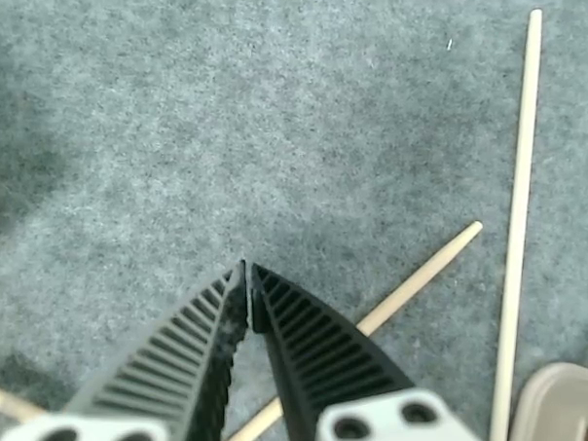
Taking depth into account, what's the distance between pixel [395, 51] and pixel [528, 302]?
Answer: 11.2 cm
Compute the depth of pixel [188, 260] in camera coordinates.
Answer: 15.5 cm
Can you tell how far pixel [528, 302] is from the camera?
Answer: 17.3 cm
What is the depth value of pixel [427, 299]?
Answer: 16.7 cm
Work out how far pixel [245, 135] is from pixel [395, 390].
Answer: 11.0 cm
